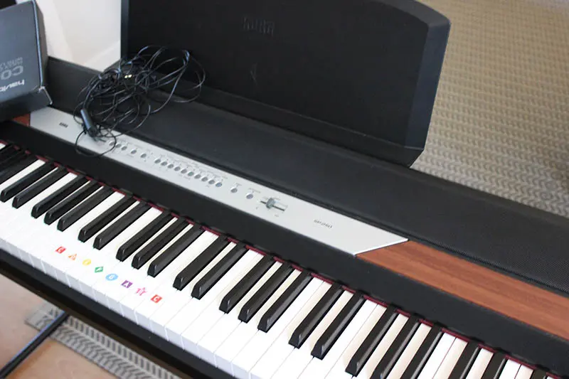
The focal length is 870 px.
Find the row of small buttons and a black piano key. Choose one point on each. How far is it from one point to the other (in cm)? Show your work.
Row of small buttons: at (180, 170), depth ≈ 115.8 cm
Black piano key: at (371, 341), depth ≈ 99.0 cm
Difference in the image plane ≈ 30.8 cm
Depth difference = 115.8 - 99.0 = 16.8 cm
Straight-line distance = √(difference in the image plane² + depth difference²) = √(30.8² + 16.8²) = 35.1 cm
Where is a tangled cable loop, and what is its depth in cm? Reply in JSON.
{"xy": [136, 92], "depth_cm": 124.5}
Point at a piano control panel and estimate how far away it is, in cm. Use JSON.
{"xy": [224, 188], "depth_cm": 112.8}
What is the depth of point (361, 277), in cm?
103.8
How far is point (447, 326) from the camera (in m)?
1.01
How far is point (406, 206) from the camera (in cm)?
107.7
